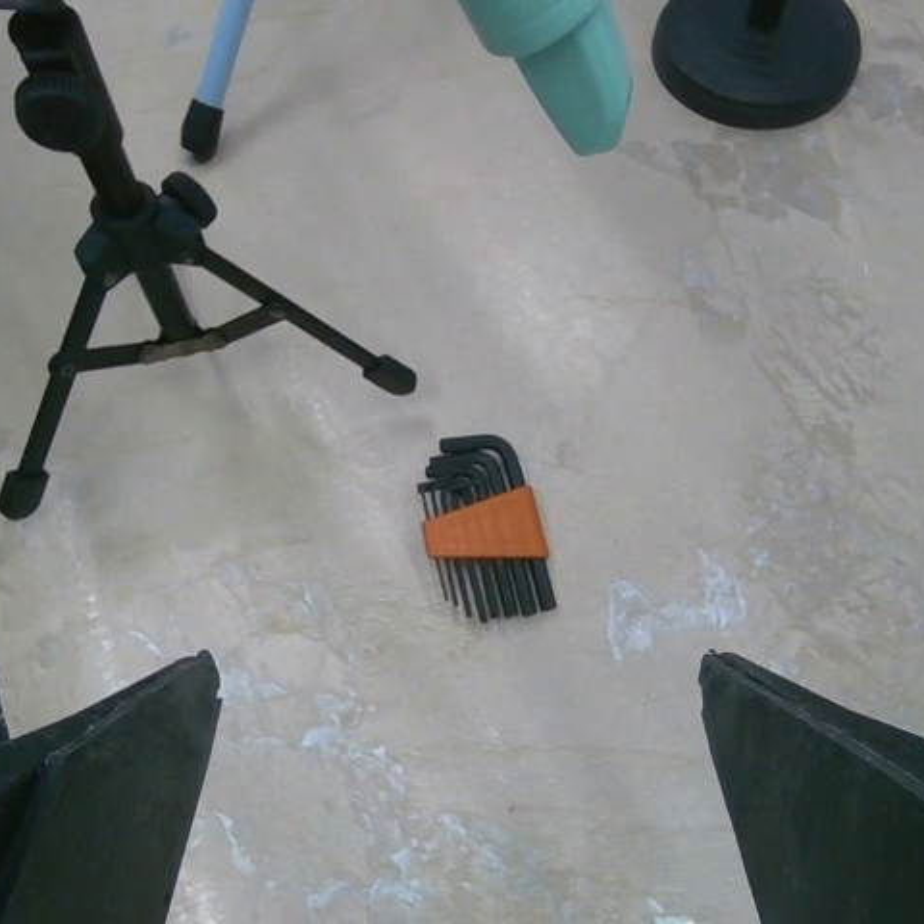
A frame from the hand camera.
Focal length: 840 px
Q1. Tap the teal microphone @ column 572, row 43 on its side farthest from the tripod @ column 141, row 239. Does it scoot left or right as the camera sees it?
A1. Left

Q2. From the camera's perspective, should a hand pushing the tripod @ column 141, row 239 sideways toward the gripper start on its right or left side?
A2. Left

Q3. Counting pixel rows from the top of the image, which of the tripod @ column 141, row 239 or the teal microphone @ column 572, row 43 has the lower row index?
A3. The teal microphone

